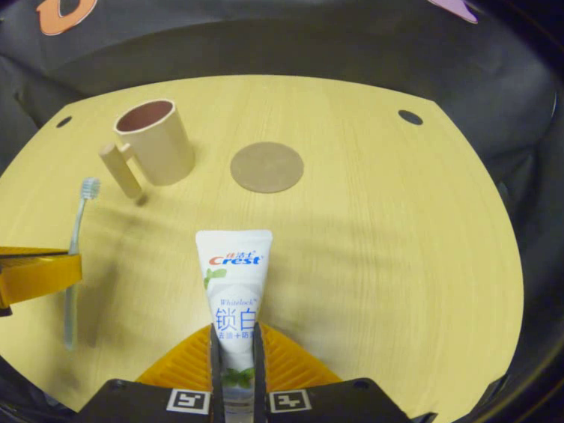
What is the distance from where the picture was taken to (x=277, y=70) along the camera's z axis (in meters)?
0.482

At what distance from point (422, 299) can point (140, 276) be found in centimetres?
29.4

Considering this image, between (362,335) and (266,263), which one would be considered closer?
(266,263)

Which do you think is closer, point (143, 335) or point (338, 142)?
point (143, 335)

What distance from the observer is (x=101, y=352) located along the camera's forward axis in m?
0.151

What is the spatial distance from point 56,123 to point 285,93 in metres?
0.670

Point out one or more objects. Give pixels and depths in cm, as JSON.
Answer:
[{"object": "toothpaste", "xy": [233, 279], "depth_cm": 13.5}]

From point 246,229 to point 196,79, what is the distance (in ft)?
1.612

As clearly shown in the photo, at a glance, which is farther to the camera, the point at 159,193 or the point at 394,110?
the point at 394,110

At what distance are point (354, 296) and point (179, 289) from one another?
0.166 m

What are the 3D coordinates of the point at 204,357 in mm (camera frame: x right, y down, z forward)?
(-34, 79, 91)

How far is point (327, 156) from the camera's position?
317 millimetres

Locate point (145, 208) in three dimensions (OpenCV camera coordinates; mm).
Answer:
(-161, -6, 255)

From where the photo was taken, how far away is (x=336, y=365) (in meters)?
0.170

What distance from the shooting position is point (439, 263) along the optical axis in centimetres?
23.0

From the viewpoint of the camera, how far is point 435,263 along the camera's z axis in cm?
23.0

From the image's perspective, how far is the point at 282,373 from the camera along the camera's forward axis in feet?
0.269

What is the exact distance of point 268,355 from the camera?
98 millimetres
